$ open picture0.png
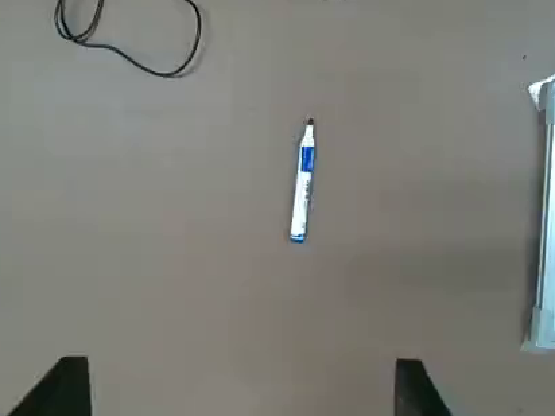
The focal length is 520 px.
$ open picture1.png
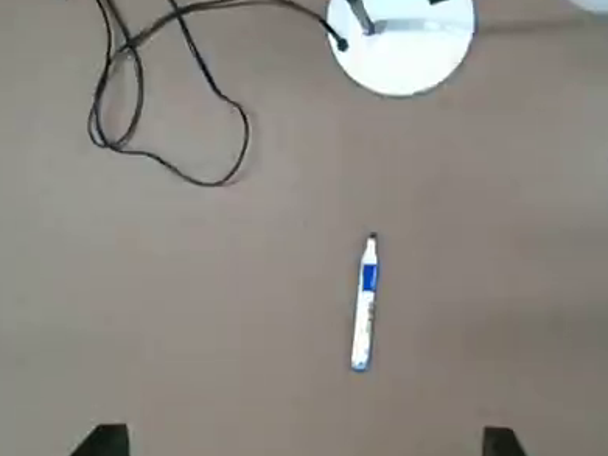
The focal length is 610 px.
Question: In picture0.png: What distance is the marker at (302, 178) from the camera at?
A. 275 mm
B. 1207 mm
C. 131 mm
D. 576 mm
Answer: D.

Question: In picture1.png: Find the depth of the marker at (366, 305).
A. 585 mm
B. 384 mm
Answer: A.

